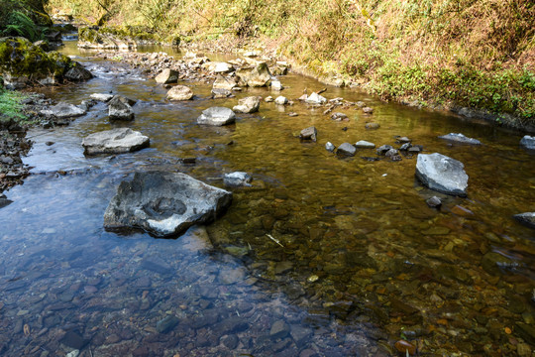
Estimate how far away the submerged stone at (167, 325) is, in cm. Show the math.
Edges: (157, 331), (178, 317)
Actual size ~ 19.2 cm
Size in pixels = sqrt((178 - 157)**2 + (331 - 317)**2) = 25 px
Focal length ~ 320 px
Distance = focal length * actual size / size in pixels = 320 * 19.2 / 25 = 245.8 cm
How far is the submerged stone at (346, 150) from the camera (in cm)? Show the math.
Edges: (336, 149), (356, 149)
Actual size ~ 36.2 cm
Size in pixels = 356 - 336 = 20 px
Distance = focal length * actual size / size in pixels = 320 * 36.2 / 20 = 579.2 cm
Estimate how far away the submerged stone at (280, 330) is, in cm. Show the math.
Edges: (270, 329), (289, 329)
Actual size ~ 14.7 cm
Size in pixels = 289 - 270 = 19 px
Distance = focal length * actual size / size in pixels = 320 * 14.7 / 19 = 247.6 cm
